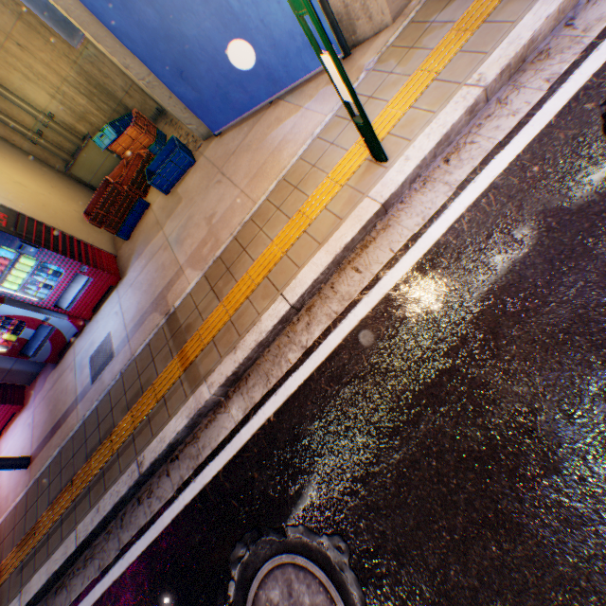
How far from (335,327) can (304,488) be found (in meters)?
1.48

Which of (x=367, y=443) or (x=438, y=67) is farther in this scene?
(x=438, y=67)

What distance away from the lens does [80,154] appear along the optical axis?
24.8 feet

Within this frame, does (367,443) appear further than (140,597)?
No

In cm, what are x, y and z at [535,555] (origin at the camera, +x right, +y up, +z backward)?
(136, -148, -177)

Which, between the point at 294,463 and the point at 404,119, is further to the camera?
the point at 404,119

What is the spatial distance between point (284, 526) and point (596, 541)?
84.0 inches

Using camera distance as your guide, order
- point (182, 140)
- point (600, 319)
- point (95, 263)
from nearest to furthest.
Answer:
point (600, 319)
point (95, 263)
point (182, 140)

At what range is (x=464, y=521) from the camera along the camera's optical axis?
2.00 meters

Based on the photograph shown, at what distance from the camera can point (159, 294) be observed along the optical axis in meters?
4.89

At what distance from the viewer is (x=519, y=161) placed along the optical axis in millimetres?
2615

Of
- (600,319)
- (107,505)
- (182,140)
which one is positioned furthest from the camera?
(182,140)

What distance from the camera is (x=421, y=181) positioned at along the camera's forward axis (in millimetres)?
3074

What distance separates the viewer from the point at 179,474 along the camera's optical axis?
11.7 ft

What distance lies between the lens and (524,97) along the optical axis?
2.78 meters

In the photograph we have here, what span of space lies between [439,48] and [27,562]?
8.52 metres

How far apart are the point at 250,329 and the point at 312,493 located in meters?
1.72

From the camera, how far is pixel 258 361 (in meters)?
3.47

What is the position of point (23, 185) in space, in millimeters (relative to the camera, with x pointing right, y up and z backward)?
(-5512, 2322, -5969)

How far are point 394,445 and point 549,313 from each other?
4.86 feet

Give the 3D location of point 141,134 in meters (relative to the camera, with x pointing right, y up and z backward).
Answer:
(-3.56, 3.71, -6.68)

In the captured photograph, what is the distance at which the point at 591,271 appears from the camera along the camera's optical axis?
208cm

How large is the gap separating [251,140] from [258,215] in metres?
1.70
